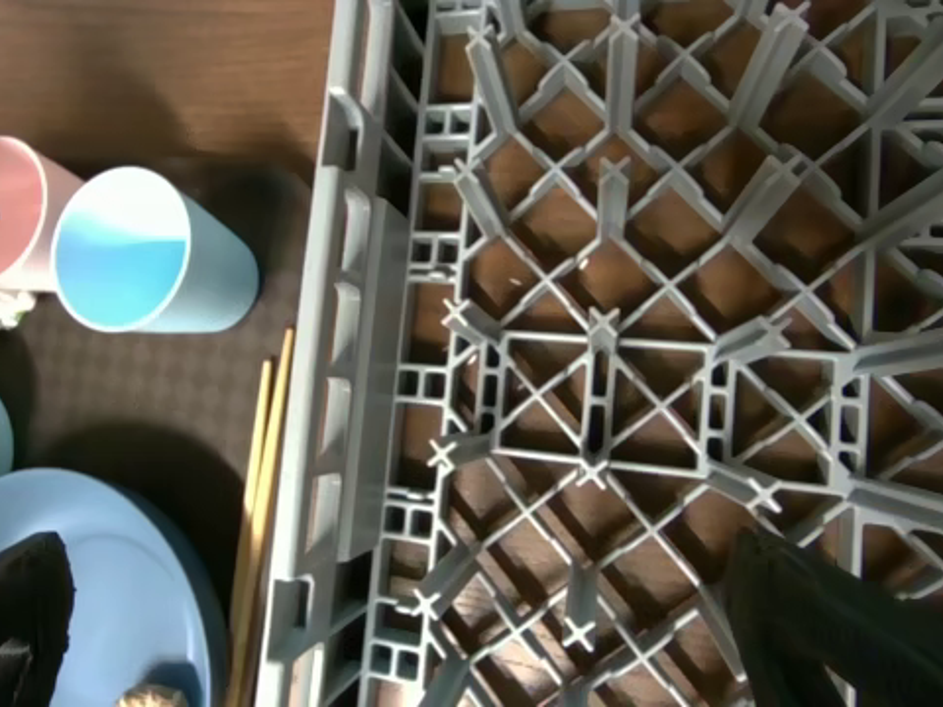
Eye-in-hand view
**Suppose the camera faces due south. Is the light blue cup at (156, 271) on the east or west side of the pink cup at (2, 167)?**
west

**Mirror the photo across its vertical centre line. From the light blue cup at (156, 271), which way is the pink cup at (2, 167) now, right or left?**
right

